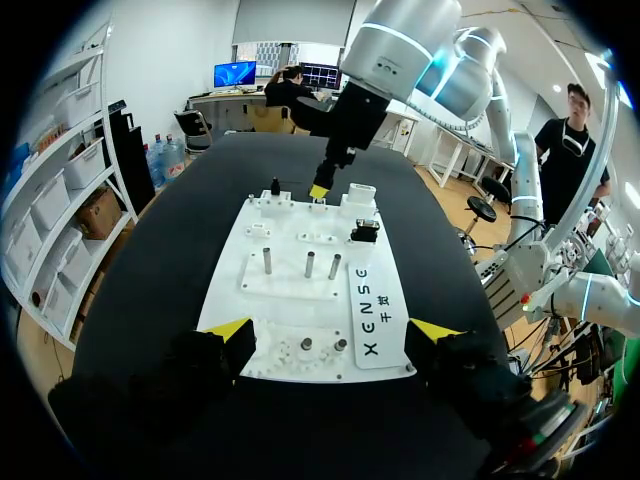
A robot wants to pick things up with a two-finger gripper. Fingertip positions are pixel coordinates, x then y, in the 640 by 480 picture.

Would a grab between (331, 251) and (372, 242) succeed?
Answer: No

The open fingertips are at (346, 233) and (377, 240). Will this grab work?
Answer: Yes

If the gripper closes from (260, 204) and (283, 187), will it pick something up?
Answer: Yes

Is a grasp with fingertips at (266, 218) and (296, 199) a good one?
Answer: No

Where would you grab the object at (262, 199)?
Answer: [[254, 196], [298, 194]]

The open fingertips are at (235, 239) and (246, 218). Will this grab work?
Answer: No

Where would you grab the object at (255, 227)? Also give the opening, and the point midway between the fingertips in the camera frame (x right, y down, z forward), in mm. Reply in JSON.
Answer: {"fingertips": [[252, 241], [263, 221]], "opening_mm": 50, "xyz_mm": [-110, -21, 310]}

